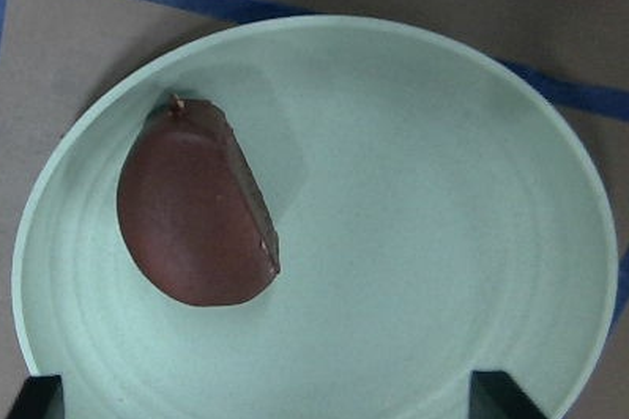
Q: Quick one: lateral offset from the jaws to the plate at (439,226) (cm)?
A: 6.9 right
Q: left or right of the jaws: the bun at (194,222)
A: left
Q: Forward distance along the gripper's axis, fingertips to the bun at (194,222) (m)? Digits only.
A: 0.060
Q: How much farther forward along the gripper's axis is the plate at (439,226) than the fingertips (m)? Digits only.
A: 0.098
